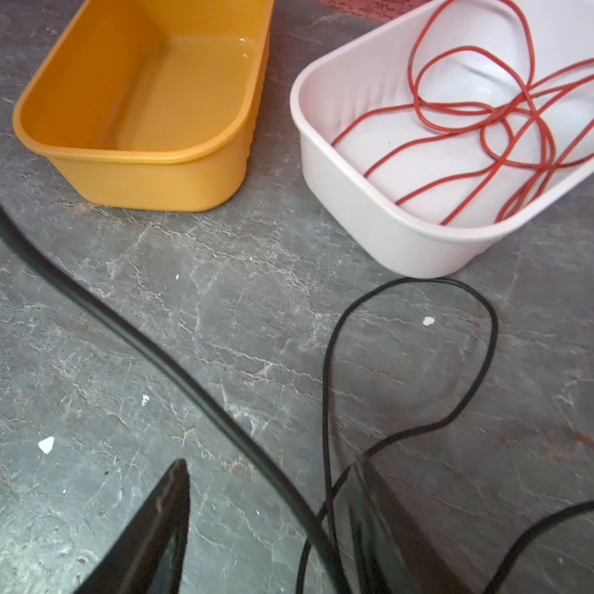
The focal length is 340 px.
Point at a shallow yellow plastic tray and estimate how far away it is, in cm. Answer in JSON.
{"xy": [136, 106], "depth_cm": 32.2}
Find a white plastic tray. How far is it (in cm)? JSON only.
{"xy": [354, 81], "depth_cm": 25.7}
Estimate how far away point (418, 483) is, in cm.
17.5
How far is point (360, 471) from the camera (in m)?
0.086
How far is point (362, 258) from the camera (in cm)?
23.7
